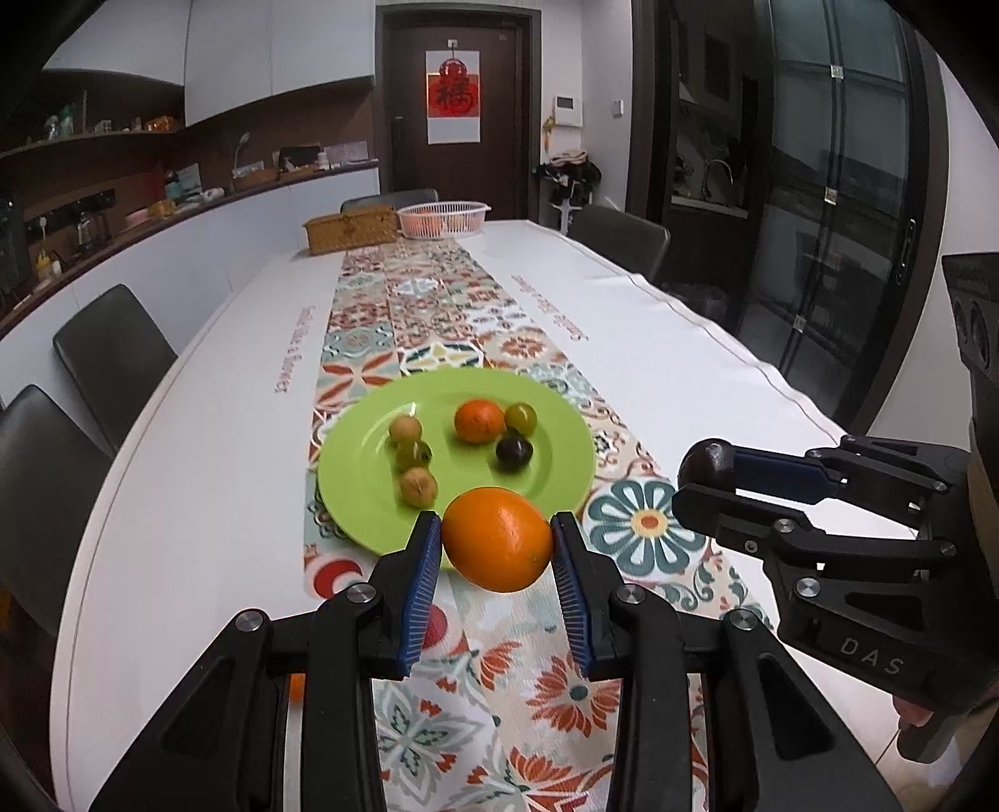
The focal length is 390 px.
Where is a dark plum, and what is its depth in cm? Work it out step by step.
Pixel: (514, 451)
Opposite edges: (500, 470), (524, 437)
Size in the image = sqrt((524 - 500)^2 + (470 - 437)^2) = 41 px
True size: about 3.1 cm
Depth = focal length * true size / size in the image = 390 * 3.1 / 41 = 29.5 cm
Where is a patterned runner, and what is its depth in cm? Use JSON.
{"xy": [437, 311], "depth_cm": 54.8}
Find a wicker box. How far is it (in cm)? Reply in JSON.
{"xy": [351, 230], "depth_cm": 89.3}
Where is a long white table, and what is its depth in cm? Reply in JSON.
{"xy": [655, 350], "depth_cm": 46.4}
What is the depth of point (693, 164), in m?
2.051
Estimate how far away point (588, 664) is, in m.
0.066
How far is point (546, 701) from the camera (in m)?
0.169
